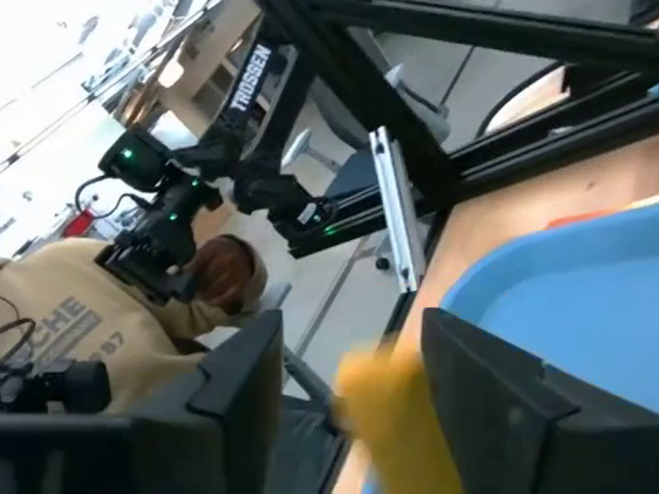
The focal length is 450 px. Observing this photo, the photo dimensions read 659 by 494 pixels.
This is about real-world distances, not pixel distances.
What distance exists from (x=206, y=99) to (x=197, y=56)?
46.5 centimetres

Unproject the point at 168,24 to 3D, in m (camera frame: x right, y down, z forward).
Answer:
(-1.649, -2.278, 4.412)

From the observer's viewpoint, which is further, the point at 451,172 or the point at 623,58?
the point at 451,172

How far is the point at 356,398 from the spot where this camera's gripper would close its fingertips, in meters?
0.022

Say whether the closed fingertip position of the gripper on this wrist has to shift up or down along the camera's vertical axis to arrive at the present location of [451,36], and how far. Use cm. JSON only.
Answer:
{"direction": "up", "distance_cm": 17.0}

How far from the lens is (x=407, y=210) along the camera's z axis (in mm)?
398

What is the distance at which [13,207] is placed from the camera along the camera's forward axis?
3.479 m

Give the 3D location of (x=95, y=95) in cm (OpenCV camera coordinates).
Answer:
(-216.6, -140.3, 396.0)

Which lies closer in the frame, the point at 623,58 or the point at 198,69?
the point at 623,58

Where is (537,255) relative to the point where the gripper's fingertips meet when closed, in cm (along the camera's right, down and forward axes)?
(12.7, -1.3, 17.8)

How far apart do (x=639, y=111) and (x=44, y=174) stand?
4.314 meters

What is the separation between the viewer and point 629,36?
279 mm

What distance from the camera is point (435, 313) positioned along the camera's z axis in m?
0.102

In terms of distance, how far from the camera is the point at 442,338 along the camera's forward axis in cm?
9.3

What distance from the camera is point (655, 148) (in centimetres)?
29.5

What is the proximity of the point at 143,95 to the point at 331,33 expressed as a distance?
14.712 feet

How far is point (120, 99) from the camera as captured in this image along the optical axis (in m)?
4.103

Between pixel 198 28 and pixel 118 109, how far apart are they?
128.8 centimetres

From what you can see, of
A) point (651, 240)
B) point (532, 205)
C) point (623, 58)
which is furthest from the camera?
point (532, 205)

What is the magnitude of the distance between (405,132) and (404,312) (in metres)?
0.162

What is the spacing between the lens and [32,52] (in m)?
3.654

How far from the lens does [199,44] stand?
15.108ft

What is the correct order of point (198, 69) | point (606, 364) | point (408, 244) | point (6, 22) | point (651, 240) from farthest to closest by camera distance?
point (198, 69) → point (6, 22) → point (408, 244) → point (651, 240) → point (606, 364)

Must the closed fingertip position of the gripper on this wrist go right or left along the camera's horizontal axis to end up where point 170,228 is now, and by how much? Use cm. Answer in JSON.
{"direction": "left", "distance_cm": 18.6}

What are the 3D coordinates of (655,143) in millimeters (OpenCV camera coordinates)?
(214, -68, 298)

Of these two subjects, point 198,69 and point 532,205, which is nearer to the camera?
point 532,205

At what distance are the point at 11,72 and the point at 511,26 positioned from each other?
4.497 meters
